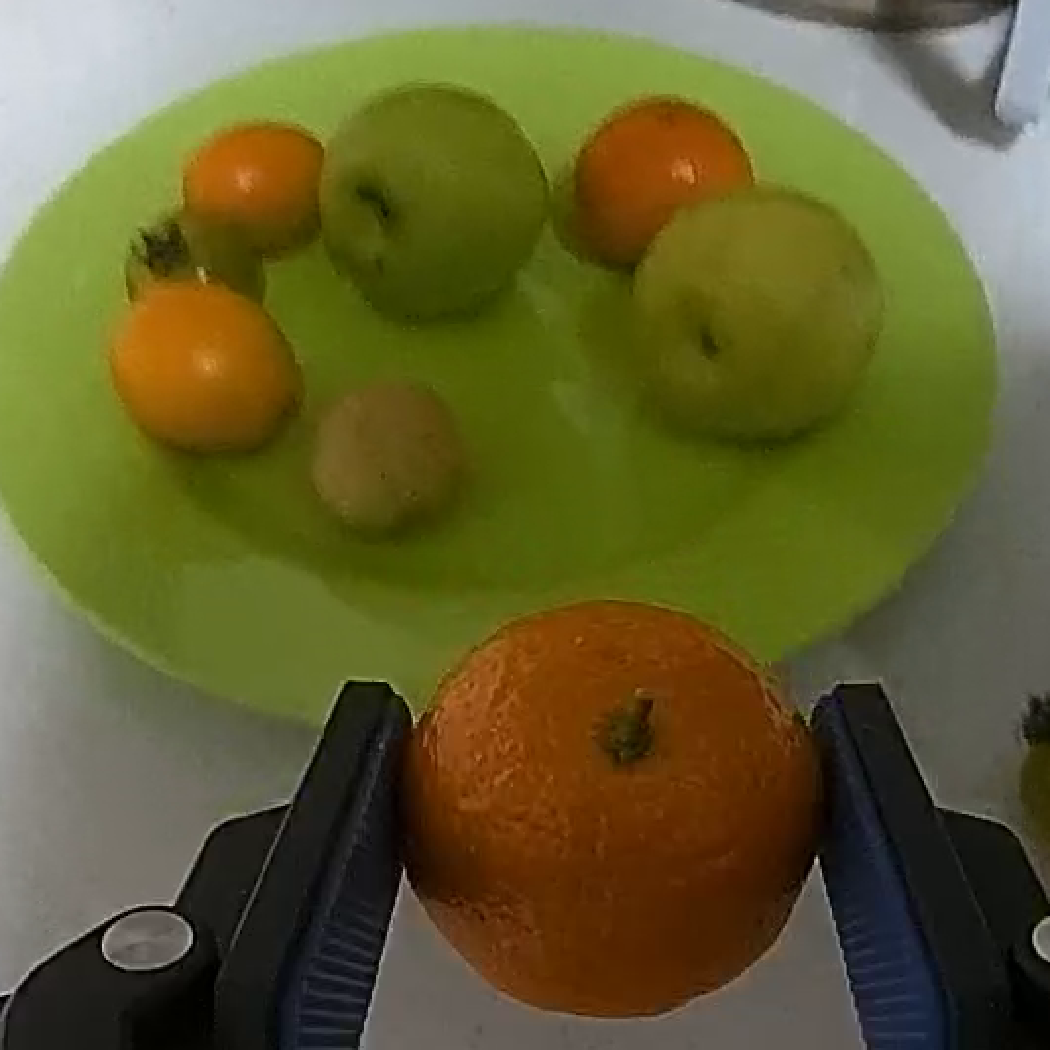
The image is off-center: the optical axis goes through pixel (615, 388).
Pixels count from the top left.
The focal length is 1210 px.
Question: camera frame is x right, y down, z forward. where is the brownish kiwi, in cm?
Answer: (-4.0, 0.9, 21.6)

